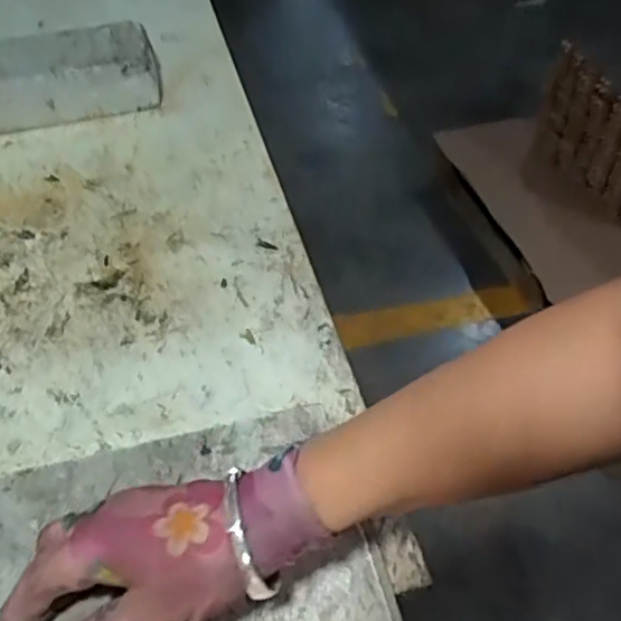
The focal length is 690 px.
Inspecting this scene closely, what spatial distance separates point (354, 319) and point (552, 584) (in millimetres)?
813

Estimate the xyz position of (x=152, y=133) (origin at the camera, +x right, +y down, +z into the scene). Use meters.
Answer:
(-0.186, -0.208, 0.808)

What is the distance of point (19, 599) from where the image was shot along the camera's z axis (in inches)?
13.15

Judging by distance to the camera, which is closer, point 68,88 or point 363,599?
point 363,599

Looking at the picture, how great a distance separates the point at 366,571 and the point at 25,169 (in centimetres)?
57.2

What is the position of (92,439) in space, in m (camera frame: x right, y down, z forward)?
(-0.157, 0.093, 0.496)

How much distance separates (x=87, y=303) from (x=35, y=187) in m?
0.202

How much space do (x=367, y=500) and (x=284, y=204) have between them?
0.418m

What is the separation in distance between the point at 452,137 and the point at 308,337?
5.639 feet

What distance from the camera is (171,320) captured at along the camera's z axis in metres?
0.580

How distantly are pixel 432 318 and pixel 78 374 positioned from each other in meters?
1.379

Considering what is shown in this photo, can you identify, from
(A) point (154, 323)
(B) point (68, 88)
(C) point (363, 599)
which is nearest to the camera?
(C) point (363, 599)

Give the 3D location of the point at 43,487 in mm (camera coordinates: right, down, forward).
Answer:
(-175, 115, 450)

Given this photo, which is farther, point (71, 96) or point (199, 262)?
point (71, 96)

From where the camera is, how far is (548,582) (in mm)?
1204

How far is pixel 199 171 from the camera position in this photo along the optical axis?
0.734 m

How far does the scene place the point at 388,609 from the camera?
0.390 metres

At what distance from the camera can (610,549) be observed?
1.173 meters

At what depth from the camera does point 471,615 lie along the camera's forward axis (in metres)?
1.227

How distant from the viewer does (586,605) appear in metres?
1.196

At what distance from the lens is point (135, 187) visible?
72.9 centimetres

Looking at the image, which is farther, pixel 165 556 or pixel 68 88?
pixel 68 88

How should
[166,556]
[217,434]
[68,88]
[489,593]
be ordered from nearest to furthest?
[166,556] < [217,434] < [68,88] < [489,593]
